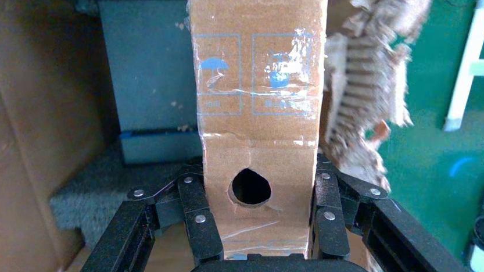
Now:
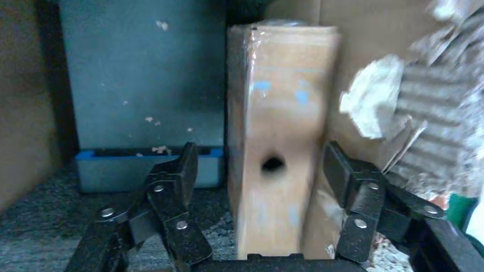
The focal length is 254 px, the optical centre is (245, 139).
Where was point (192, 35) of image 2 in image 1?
hidden
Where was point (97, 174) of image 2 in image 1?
[135, 149]
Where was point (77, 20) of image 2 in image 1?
[114, 28]
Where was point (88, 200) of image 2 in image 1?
[130, 171]
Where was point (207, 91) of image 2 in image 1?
hidden
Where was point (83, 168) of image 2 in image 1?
[125, 145]
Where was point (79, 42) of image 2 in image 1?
[116, 45]
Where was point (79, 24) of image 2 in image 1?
[116, 31]
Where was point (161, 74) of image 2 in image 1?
[181, 66]
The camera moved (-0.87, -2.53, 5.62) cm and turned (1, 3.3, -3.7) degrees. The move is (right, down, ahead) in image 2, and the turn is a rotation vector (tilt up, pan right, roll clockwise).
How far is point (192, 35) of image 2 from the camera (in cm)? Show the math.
Same point in image 1: hidden, so can't triangulate
Estimated depth ~ 22.5 cm
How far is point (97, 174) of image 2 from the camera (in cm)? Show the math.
Same point in image 1: (135, 149)
Lens distortion: small
With the camera's turn undone = (135, 149) rotated by (-1, -3.3, 3.7) degrees = (117, 146)
Shift in y = 146 - 174 = -28 px
Pixels from centre = 146 - 139 = 7 px
Depth = (focal length * move down - pixels from centre * move ahead) / shift = (254 * (-2.53) - 7 * 5.62) / (-28) = (-642.62 - 39.34) / (-28) = -681.96 / (-28) = 24.4 cm
